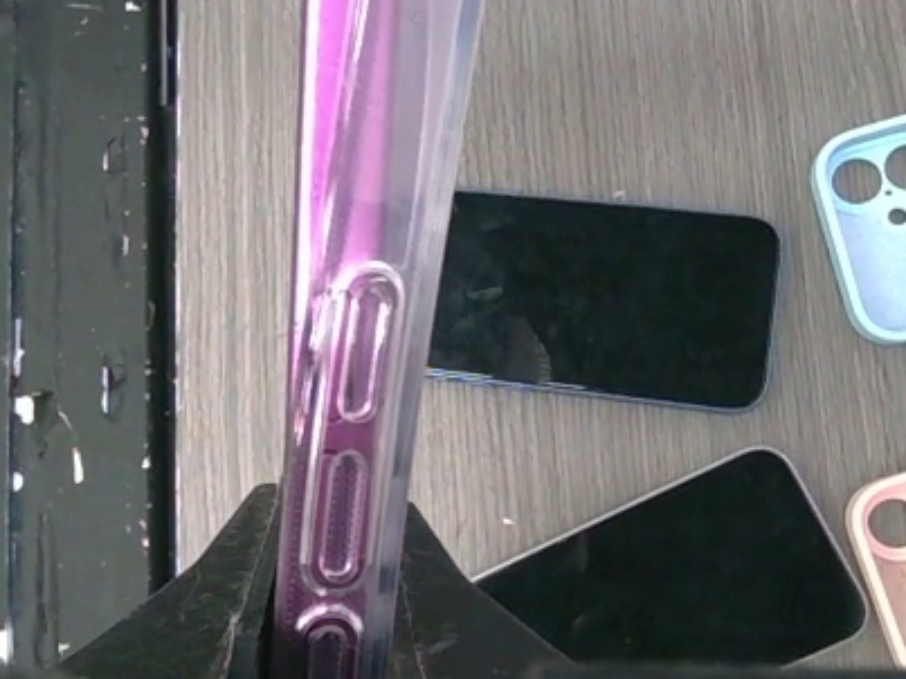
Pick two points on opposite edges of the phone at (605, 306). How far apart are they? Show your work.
Physical span ≈ 6.9 cm
Opposite edges: (595, 393), (618, 205)
Apparent span = √((618 - 595)² + (393 - 205)²) = 189 px
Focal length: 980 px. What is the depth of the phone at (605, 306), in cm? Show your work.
Depth = focal length × physical span / apparent span = 980 × 6.9 / 189 = 35.8 cm
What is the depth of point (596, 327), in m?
0.348
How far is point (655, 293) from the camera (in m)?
0.345
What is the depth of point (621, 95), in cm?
36.3
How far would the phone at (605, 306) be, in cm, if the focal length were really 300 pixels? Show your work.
Depth = focal length × physical span / apparent span = 300 × 6.9 / 189 = 11.0 cm
